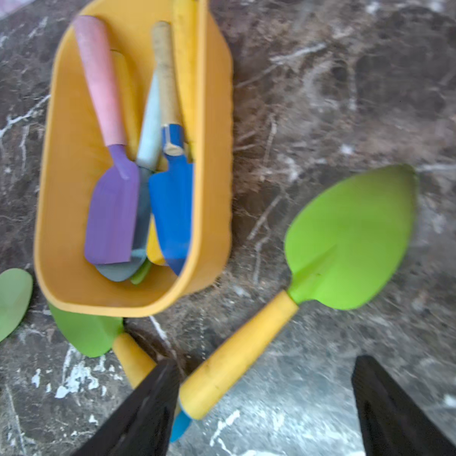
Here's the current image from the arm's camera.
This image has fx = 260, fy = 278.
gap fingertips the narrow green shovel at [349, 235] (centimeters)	11.4
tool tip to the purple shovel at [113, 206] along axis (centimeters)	15.5
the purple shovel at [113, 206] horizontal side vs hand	left
